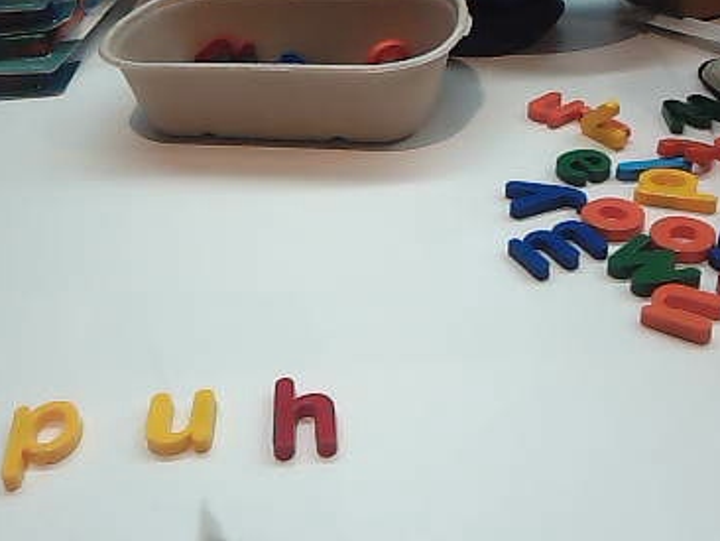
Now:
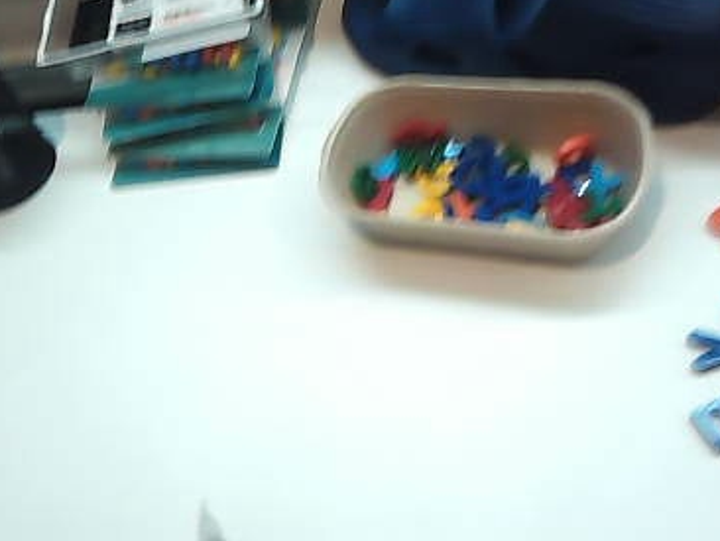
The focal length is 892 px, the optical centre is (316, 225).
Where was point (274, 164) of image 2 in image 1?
[58, 89]
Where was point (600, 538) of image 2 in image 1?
[391, 362]
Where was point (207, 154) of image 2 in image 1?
out of view
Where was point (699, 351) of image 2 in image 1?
[518, 196]
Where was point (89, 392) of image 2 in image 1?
out of view
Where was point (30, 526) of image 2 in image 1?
out of view
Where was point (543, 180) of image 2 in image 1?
hidden
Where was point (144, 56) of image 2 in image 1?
out of view
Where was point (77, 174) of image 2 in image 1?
out of view
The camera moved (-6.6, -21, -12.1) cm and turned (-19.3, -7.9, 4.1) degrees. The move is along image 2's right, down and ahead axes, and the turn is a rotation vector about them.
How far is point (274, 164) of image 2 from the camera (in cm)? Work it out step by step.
Match in image 1: (58, 89)
Lens distortion: small
With the camera's turn undone = (58, 89) rotated by (19.3, 7.9, -4.1) degrees = (146, -221)
Shift in y = -221 - 164 = -385 px
Pixels from centre = -221 - 225 = -446 px
Depth = (focal length * move down - pixels from centre * move ahead) / shift = (892 * (-21) - (-446) * (-12.1)) / (-385) = (-18732 - 5396.6) / (-385) = -24128.6 / (-385) = 62.7 cm
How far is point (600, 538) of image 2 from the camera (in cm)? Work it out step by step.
Match in image 1: (391, 362)
Lens distortion: small
With the camera's turn undone = (391, 362) rotated by (19.3, 7.9, -4.1) degrees = (518, 47)
Shift in y = 47 - 538 = -491 px
Pixels from centre = 47 - 225 = -178 px
Depth = (focal length * move down - pixels from centre * move ahead) / shift = (892 * (-21) - (-178) * (-12.1)) / (-491) = (-18732 - 2153.8) / (-491) = -20885.8 / (-491) = 42.5 cm
